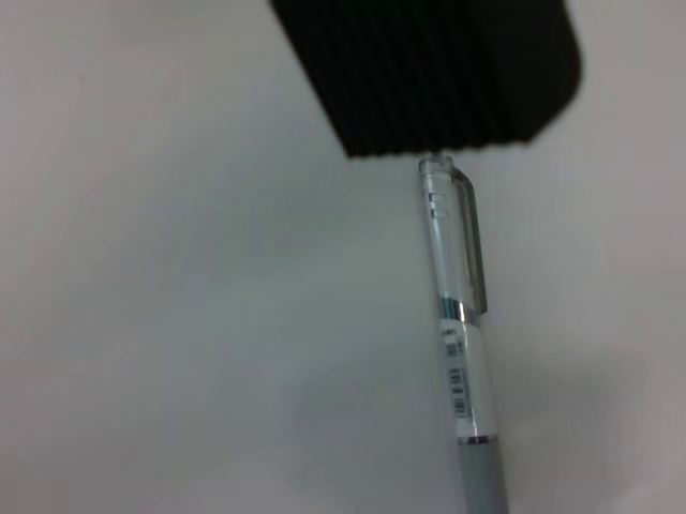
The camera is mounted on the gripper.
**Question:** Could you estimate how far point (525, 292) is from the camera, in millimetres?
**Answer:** That's 195mm.

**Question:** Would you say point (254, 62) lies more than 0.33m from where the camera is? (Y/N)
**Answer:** N.

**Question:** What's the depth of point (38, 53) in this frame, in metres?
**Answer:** Maybe 0.219m.

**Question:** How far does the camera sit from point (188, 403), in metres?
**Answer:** It's about 0.196m away.

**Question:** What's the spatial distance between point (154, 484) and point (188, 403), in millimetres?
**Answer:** 25mm

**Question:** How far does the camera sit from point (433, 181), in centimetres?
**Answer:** About 20.2cm from the camera.

